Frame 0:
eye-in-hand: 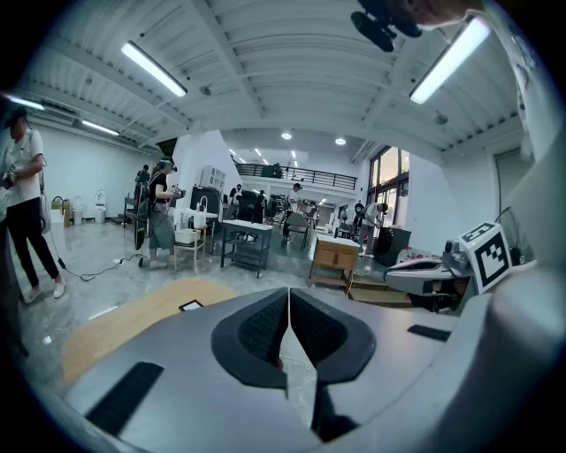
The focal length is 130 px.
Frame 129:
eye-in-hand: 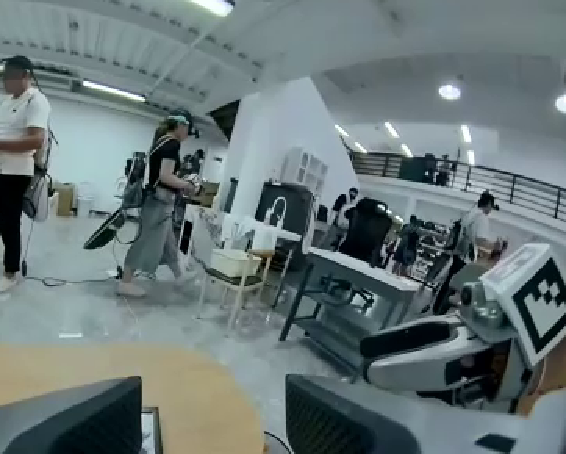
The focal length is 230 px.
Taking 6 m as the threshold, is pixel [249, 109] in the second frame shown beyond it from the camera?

No.

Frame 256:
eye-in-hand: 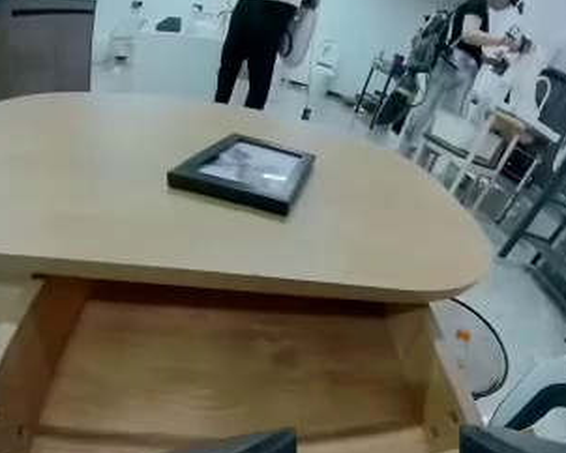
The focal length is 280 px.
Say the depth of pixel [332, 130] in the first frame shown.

Pixel [332, 130] in the first frame shown sits about 2.01 m away.

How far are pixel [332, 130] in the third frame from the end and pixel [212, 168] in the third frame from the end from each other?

Somewhere around 3.68 m.

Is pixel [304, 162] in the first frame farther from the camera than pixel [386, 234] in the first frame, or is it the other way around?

Pixel [304, 162] in the first frame is more distant.

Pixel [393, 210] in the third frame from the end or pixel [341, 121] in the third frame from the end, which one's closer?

Pixel [341, 121] in the third frame from the end, I think.

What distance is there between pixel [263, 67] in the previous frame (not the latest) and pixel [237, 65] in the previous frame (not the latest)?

Straight line: 0.38 m.

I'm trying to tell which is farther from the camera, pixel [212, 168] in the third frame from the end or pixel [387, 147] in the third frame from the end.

Farther: pixel [387, 147] in the third frame from the end

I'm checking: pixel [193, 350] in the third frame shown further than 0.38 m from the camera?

No.

